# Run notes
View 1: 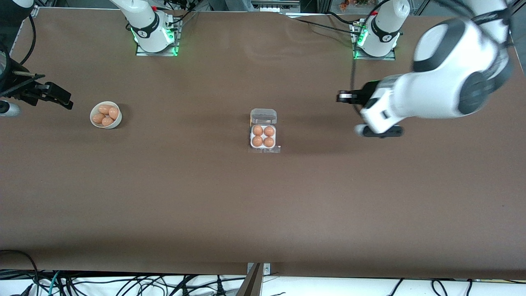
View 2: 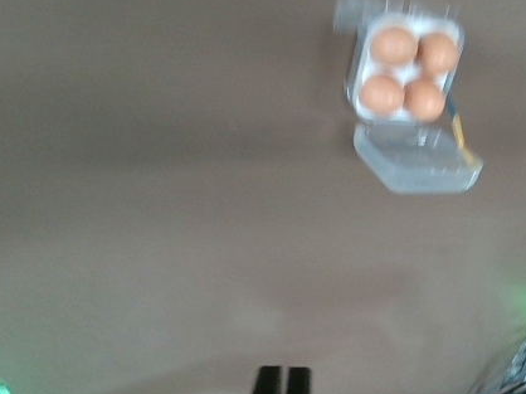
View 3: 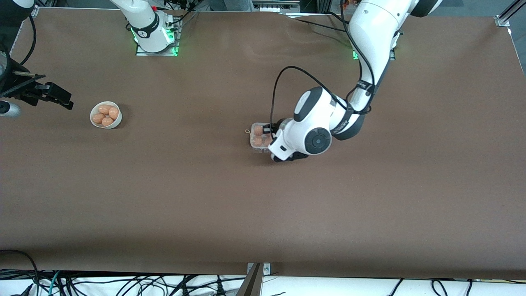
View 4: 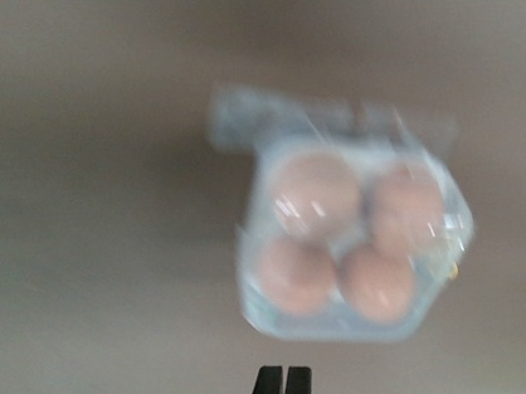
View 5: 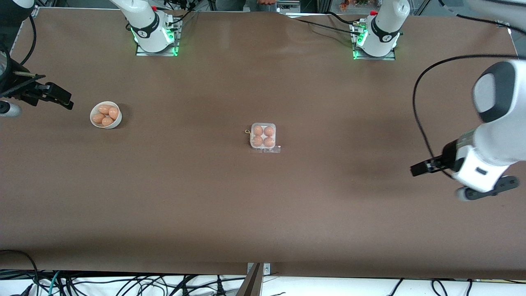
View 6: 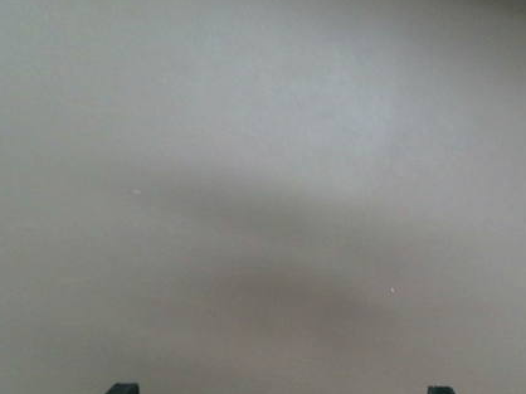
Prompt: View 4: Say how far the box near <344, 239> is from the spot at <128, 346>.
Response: 177 mm

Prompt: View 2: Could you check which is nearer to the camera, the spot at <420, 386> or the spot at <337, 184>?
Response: the spot at <337, 184>

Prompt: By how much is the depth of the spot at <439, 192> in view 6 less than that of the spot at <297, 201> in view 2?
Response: 87 mm

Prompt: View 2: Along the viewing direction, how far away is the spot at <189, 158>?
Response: 508 mm

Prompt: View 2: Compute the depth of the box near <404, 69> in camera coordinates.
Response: 453 mm

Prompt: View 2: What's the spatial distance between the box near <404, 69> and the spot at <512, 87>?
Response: 190 mm

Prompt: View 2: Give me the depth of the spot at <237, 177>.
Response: 533 mm

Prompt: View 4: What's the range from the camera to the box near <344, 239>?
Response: 238 mm

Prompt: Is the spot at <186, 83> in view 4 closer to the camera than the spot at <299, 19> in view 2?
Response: yes

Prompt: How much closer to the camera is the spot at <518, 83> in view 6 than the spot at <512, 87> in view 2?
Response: 88 mm

